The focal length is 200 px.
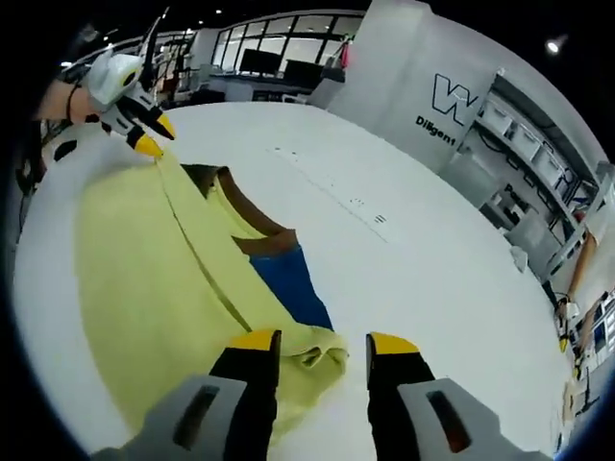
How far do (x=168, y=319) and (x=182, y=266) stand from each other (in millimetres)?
47

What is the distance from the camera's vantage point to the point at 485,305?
23.6 centimetres

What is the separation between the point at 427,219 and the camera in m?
0.35

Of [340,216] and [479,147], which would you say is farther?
[479,147]

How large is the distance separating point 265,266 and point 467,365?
0.821ft

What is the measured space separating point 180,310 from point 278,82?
2.64 metres

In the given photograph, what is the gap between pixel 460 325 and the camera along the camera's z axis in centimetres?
19.4

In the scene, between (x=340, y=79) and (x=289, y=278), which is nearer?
(x=289, y=278)

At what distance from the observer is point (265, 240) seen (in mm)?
185

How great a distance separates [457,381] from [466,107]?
8.434 ft

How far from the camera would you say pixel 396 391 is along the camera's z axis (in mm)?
55

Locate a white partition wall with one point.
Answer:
[422,67]

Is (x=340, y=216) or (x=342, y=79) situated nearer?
(x=340, y=216)

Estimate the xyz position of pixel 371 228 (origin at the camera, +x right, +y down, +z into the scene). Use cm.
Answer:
(7.0, -1.7, 26.7)

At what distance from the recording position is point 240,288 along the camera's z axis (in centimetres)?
13.9

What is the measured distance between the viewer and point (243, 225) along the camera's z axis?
0.19 m

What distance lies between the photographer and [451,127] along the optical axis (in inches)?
65.90

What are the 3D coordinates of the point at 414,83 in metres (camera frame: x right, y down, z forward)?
(1.117, -1.842, 1.641)
